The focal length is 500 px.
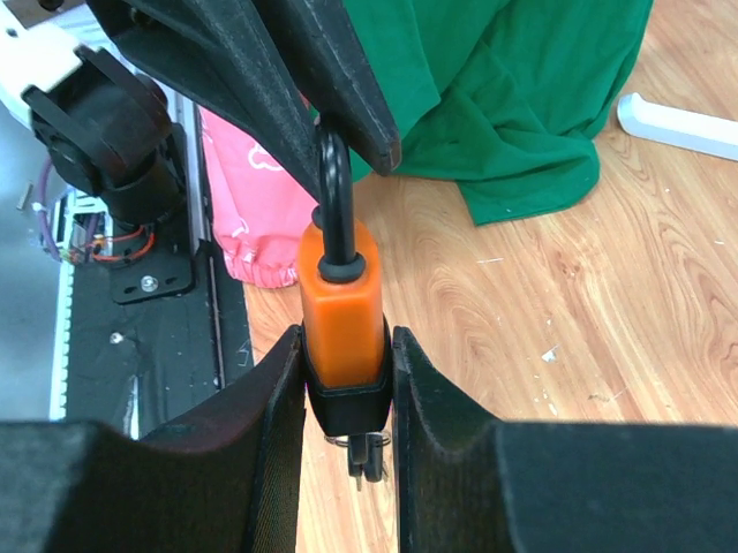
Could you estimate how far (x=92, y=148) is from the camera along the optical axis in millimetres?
334

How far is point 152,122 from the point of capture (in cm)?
36.1

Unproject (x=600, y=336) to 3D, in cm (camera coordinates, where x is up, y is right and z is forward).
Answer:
(-4.8, 18.3, 39.0)

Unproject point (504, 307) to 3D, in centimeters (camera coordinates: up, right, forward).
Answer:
(-2.5, 11.1, 40.7)

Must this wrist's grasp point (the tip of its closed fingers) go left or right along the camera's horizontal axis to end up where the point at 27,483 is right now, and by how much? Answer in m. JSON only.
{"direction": "left", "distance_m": 0.017}

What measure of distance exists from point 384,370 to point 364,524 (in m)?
0.261

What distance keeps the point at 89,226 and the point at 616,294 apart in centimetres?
47.3

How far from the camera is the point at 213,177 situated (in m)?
0.366

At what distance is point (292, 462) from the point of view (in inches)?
4.15

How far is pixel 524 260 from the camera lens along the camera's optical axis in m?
0.426

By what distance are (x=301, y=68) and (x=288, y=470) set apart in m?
0.082

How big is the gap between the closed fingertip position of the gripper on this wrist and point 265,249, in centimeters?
24.0

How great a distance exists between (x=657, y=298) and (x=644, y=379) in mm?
73

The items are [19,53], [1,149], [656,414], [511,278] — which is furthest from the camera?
[1,149]

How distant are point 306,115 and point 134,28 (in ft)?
0.216

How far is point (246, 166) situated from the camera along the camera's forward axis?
313mm

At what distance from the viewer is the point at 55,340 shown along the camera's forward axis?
0.409 metres

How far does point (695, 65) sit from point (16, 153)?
0.728m

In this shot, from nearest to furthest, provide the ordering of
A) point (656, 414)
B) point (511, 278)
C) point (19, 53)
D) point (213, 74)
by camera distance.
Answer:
point (213, 74) < point (19, 53) < point (656, 414) < point (511, 278)

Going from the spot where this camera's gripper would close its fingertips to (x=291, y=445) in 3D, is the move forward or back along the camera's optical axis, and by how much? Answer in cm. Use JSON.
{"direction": "back", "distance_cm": 4.7}

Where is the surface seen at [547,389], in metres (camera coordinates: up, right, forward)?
(-0.086, 0.135, 0.373)

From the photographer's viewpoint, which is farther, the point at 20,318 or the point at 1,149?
the point at 1,149

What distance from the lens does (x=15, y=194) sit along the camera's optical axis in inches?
19.15

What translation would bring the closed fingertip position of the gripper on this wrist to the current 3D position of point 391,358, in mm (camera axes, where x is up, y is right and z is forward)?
(-1, 10, -29)

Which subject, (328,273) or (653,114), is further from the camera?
(653,114)

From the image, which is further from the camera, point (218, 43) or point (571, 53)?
point (571, 53)

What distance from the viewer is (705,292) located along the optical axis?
404 mm
